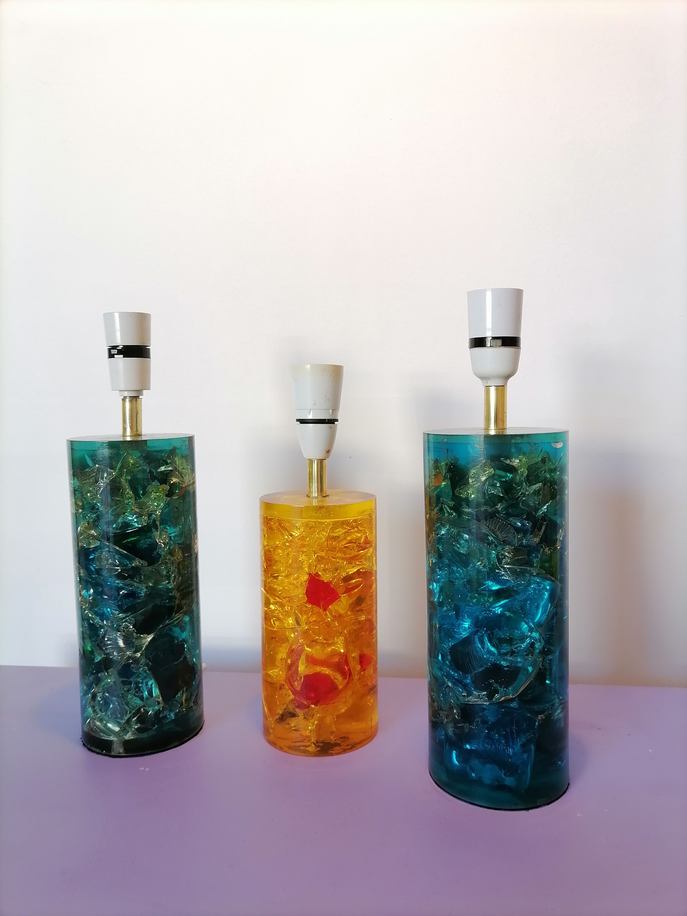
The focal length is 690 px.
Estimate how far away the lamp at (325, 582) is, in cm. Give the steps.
Endpoints: (318, 363), (318, 755)
True size ≈ 32.6 cm
Size in pixels = 755 − 363 = 392 px
Depth = focal length × true size ÷ size in pixels = 690 × 32.6 ÷ 392 = 57.4 cm
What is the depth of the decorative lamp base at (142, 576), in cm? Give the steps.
Endpoints: (130, 439), (144, 754)
True size ≈ 26.6 cm
Size in pixels = √((144 − 130)² + (754 − 439)²) = 315 px
Depth = focal length × true size ÷ size in pixels = 690 × 26.6 ÷ 315 = 58.3 cm
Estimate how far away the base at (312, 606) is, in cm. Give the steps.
Endpoints: (328, 490), (330, 753)
True size ≈ 22.1 cm
Size in pixels = √((330 − 328)² + (753 − 490)²) = 263 px
Depth = focal length × true size ÷ size in pixels = 690 × 22.1 ÷ 263 = 58.0 cm
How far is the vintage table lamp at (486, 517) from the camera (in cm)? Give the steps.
Endpoints: (496, 288), (496, 807)
True size ≈ 37.7 cm
Size in pixels = 807 − 288 = 519 px
Depth = focal length × true size ÷ size in pixels = 690 × 37.7 ÷ 519 = 50.1 cm
